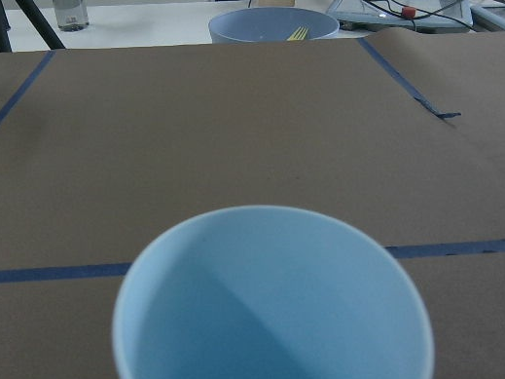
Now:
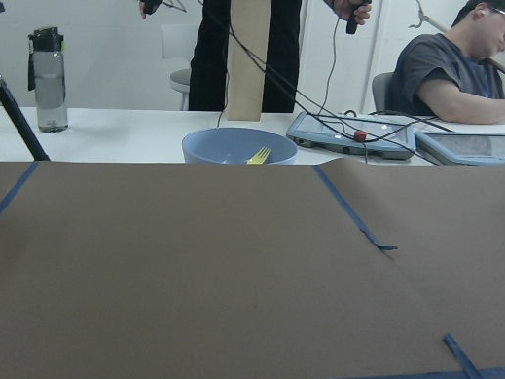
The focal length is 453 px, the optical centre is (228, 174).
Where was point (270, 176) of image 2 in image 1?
[310, 51]
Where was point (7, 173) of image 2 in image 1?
[23, 63]
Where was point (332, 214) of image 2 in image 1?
[382, 85]
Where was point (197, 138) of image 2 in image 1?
[225, 20]
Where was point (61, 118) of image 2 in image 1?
[81, 15]
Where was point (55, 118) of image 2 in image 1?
[75, 15]
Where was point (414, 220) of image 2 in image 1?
[479, 87]
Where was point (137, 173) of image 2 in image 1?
[161, 55]
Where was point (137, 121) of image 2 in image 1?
[161, 14]
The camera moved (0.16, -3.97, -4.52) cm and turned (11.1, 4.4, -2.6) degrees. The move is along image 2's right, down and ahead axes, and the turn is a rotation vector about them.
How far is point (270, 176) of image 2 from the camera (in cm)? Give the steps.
In image 1: (310, 51)
Lens distortion: small
Without the rotation = (310, 51) rotated by (-11.1, -4.4, 2.6) degrees = (276, 145)
Shift in y = 145 − 176 = -31 px
Pixels from centre = 145 − 174 = -29 px
Depth = (focal length × move down − pixels from centre × move ahead) / shift = (453 × (-3.97) − (-29) × (-4.52)) / (-31) = (-1798.41 − 131.08) / (-31) = -1929.49 / (-31) = 62.2 cm
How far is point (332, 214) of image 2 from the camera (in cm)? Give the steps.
In image 1: (382, 85)
Lens distortion: small
Without the rotation = (382, 85) rotated by (-11.1, -4.4, 2.6) degrees = (344, 181)
Shift in y = 181 − 214 = -33 px
Pixels from centre = 181 − 174 = 7 px
Depth = (focal length × move down − pixels from centre × move ahead) / shift = (453 × (-3.97) − 7 × (-4.52)) / (-33) = (-1798.41 − (-31.64)) / (-33) = -1766.77 / (-33) = 53.5 cm
